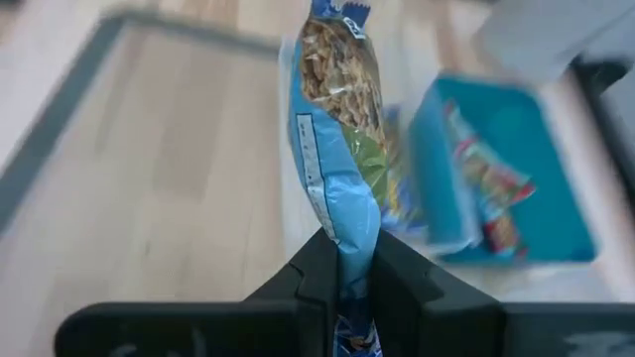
Input: What is the distance between the camera and the surface at (115, 87)?
Output: 30.7 centimeters
Input: Distance of the surface at (372, 285) from the lens?
Output: 8.9 centimeters
Input: is the surface at (255, 142) behind the blue granola bar near (337, 129) depth-wise
Output: yes
